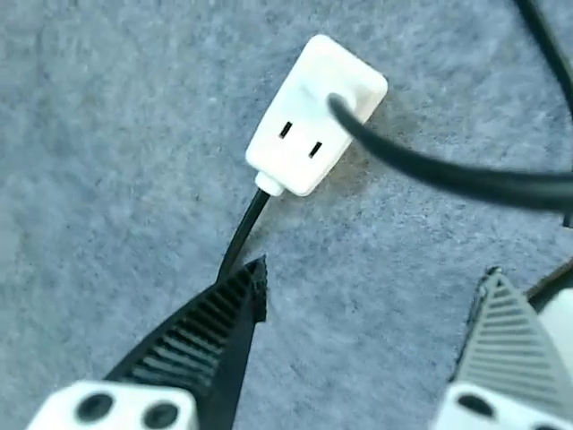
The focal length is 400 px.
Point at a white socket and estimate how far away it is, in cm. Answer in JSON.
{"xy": [313, 117], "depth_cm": 14.7}
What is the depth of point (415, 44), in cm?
14.8
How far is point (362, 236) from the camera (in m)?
0.179
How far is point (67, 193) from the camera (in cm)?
20.4
